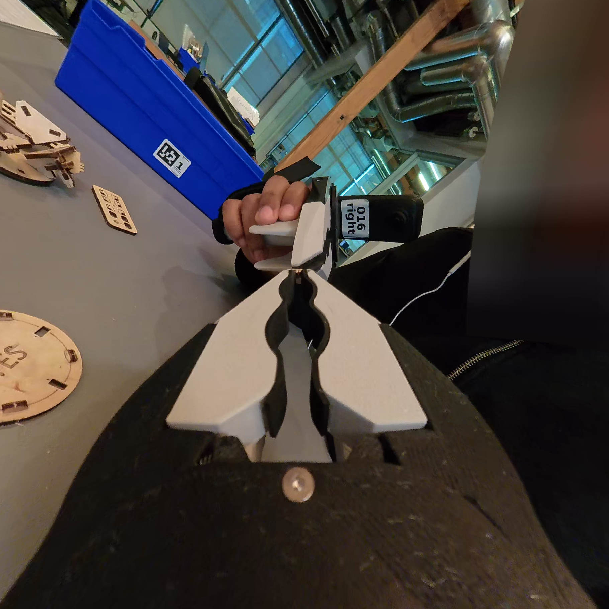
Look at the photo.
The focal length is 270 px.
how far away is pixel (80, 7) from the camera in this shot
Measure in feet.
around 10.0ft
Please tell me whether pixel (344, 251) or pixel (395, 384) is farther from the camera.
pixel (344, 251)
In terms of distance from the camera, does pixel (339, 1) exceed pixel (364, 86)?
yes
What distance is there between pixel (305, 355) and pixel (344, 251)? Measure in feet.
around 12.5ft
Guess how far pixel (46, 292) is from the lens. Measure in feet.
around 0.5ft
